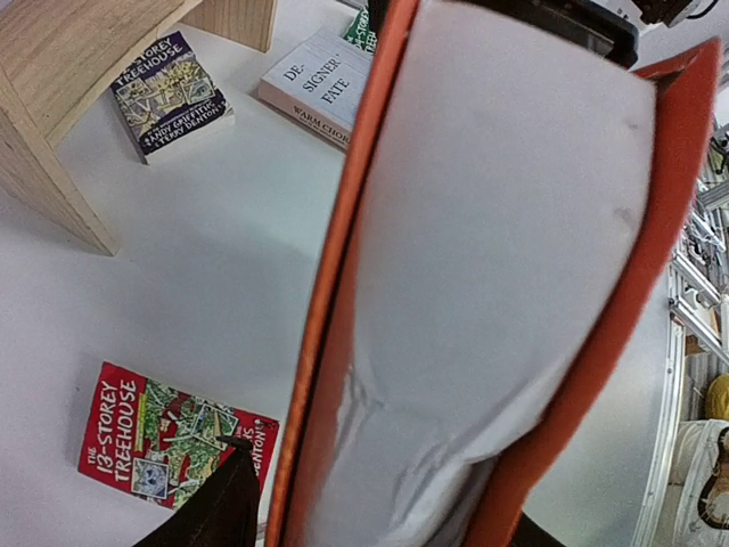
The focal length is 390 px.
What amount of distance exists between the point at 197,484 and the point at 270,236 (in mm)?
291

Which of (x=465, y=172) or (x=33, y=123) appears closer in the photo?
(x=465, y=172)

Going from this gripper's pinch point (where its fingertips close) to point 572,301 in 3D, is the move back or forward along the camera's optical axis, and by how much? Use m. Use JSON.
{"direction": "back", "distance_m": 0.048}

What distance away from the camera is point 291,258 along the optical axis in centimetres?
45.2

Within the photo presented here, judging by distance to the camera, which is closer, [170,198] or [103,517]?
[103,517]

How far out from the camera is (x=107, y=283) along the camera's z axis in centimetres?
38.0

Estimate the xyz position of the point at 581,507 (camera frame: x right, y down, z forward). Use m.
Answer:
(0.350, 0.370, 0.446)

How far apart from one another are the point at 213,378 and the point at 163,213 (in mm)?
203

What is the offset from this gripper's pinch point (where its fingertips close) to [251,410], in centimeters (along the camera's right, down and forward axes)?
(-10.9, 10.1, 29.3)

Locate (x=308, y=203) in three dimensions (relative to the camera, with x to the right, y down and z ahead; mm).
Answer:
(-57, -80, 480)

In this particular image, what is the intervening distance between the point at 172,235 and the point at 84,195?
137mm

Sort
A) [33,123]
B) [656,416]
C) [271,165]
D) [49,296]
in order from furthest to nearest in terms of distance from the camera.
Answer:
[656,416]
[271,165]
[49,296]
[33,123]

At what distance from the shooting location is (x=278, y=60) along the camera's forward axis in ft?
1.778

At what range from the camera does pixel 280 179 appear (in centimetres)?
48.0

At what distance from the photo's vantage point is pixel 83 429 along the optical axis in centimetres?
32.4

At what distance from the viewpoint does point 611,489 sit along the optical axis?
468 mm

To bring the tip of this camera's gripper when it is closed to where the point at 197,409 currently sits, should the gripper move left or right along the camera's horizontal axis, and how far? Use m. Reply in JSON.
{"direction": "left", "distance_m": 0.158}

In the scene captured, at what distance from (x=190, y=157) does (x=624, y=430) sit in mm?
789

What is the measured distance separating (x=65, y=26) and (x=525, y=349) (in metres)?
0.399

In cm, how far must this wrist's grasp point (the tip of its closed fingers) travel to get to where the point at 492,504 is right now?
4.4

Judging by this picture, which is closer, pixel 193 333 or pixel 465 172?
pixel 465 172

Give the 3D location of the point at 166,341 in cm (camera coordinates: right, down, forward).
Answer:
(-20.2, 8.0, 38.3)

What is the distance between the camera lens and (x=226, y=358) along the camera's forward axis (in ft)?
1.300

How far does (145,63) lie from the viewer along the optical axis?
1.487ft

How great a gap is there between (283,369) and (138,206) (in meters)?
0.261

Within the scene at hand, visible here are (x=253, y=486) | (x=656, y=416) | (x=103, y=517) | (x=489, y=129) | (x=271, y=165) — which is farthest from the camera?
(x=656, y=416)

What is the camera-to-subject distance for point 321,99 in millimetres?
488
